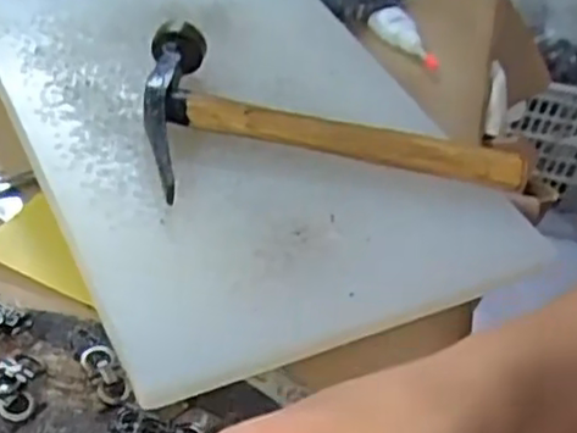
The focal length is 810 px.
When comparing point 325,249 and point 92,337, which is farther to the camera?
point 325,249

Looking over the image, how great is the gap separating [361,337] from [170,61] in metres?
0.213

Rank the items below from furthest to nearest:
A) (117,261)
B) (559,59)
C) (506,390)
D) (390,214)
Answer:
(559,59) → (390,214) → (117,261) → (506,390)

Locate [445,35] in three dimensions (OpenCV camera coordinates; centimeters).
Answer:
(14.0, -16.1, 73.9)

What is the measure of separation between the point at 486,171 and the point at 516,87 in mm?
387

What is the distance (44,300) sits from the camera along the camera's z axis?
1.473ft

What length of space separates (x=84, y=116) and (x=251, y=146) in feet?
0.352

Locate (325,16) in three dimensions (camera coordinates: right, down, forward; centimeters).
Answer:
(2.9, -16.1, 66.2)

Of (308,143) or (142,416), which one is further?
(308,143)

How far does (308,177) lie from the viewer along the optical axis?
1.596 ft

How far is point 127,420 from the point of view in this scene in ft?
1.217

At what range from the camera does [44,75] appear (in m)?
0.528

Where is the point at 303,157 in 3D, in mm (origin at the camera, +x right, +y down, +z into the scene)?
(8, -35, 495)

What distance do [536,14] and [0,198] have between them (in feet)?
4.636

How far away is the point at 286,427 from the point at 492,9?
24.39 inches

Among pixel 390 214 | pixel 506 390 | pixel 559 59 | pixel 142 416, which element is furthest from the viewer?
pixel 559 59

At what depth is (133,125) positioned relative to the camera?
50.2cm

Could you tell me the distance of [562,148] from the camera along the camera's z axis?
1574 millimetres

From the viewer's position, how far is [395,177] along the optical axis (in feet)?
1.627

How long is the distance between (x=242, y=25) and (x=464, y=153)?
21.9cm

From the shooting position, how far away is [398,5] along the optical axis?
0.716 metres

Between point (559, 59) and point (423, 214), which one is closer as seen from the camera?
point (423, 214)

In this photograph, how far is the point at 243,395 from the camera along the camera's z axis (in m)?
0.397
